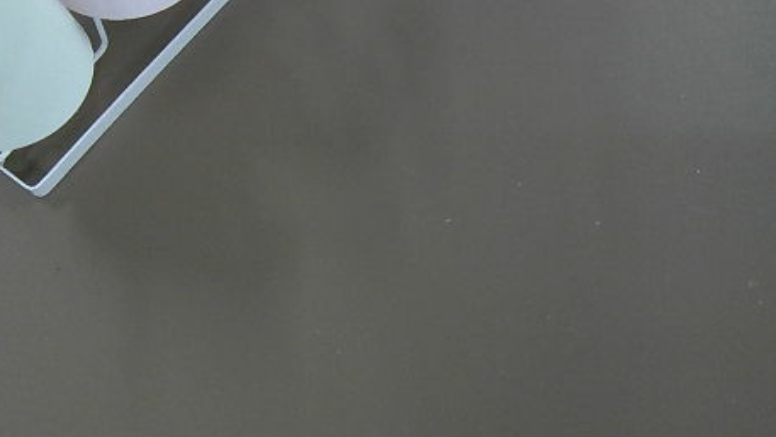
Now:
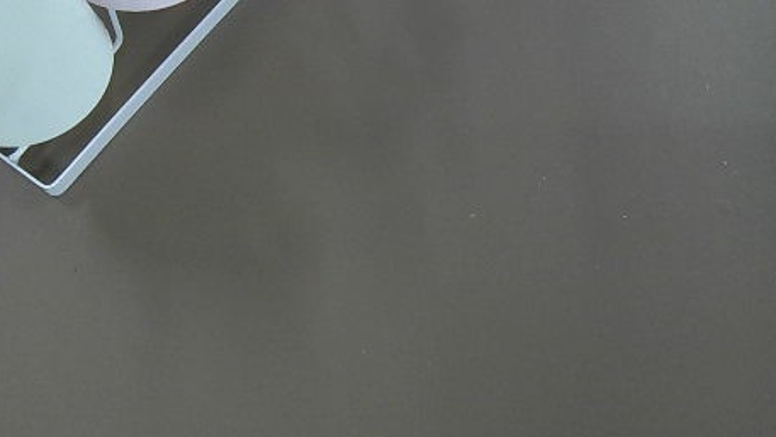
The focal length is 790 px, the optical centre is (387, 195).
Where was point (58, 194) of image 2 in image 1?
[43, 195]
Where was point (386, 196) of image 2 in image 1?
[363, 200]
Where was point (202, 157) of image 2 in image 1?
[184, 160]
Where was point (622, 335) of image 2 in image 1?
[592, 339]
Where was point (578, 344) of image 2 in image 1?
[549, 347]
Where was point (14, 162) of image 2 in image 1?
[0, 164]
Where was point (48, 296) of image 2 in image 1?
[31, 295]
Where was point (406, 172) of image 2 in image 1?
[384, 177]
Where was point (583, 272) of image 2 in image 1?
[555, 277]
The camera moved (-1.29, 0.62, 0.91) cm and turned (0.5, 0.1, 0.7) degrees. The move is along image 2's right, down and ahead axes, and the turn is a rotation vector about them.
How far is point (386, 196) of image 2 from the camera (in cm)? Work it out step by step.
Same point in image 1: (363, 200)
Lens distortion: small
With the camera's turn undone = (363, 200) rotated by (-0.5, -0.1, -0.7) degrees = (362, 207)
Parallax in x = 362 - 386 = -24 px
Pixels from centre = 362 - 387 = -25 px
Depth = (focal length × move right - pixels from centre × move ahead) / parallax = (790 × (-1.29) - (-25) × 0.91) / (-24) = (-1019.1 - (-22.75)) / (-24) = -996.35 / (-24) = 41.5 cm
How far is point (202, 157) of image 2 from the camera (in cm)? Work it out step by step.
Same point in image 1: (184, 160)
Lens distortion: small
With the camera's turn undone = (184, 160) rotated by (-0.5, -0.1, -0.7) degrees = (182, 169)
Parallax in x = 182 - 202 = -20 px
Pixels from centre = 182 - 387 = -205 px
Depth = (focal length × move right - pixels from centre × move ahead) / parallax = (790 × (-1.29) - (-205) × 0.91) / (-20) = (-1019.1 - (-186.55)) / (-20) = -832.55 / (-20) = 41.6 cm
